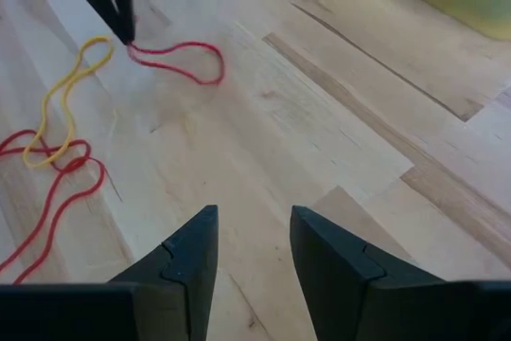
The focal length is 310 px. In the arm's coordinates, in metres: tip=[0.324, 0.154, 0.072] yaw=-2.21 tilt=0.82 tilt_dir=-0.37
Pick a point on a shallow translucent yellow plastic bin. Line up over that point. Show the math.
Shallow translucent yellow plastic bin: pixel (502, 18)
Where the gripper would land: (287, 256)
Error right in the picture ~ 0.162 m
Error up in the picture ~ 0.161 m
Picture right, in the arm's axes = (cos(yaw), sin(yaw)) = (cos(-2.21), sin(-2.21)) = (-0.597, -0.803)
Picture up, in the arm's axes = (-sin(yaw), cos(yaw)) = (0.803, -0.597)
Move = error right * picture right + error up * picture up = 0.162 * (-0.597, -0.803) + 0.161 * (0.803, -0.597) = (0.033, -0.226) m
Target = tip + move = (0.324, 0.154) + (0.033, -0.226) = (0.357, -0.072) m
Length of the move = sqrt(0.033**2 + (-0.226)**2) = 0.228 m
Lined up before the move (within 0.02 m)? 0.228 >= 0.02, so no
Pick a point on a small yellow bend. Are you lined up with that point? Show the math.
Small yellow bend: pixel (75, 76)
Where the gripper would land: (287, 256)
Error right in the picture ~ -0.186 m
Error up in the picture ~ 0.170 m
Picture right, in the arm's axes = (cos(yaw), sin(yaw)) = (cos(-2.21), sin(-2.21)) = (-0.597, -0.803)
Picture up, in the arm's axes = (-sin(yaw), cos(yaw)) = (0.803, -0.597)
Move = error right * picture right + error up * picture up = -0.186 * (-0.597, -0.803) + 0.170 * (0.803, -0.597) = (0.248, 0.048) m
Target = tip + move = (0.324, 0.154) + (0.248, 0.048) = (0.572, 0.202) m
Length of the move = sqrt(0.248**2 + 0.048**2) = 0.253 m
Lined up (within 0.02 m)? 0.253 >= 0.02, so no
